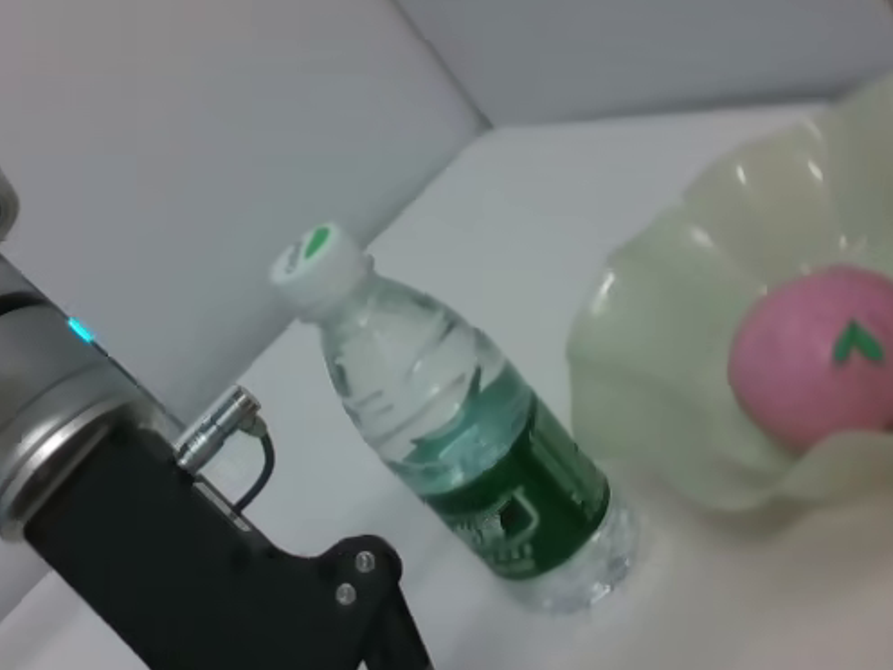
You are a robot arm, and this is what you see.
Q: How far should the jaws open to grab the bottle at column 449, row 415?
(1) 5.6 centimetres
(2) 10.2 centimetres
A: 1
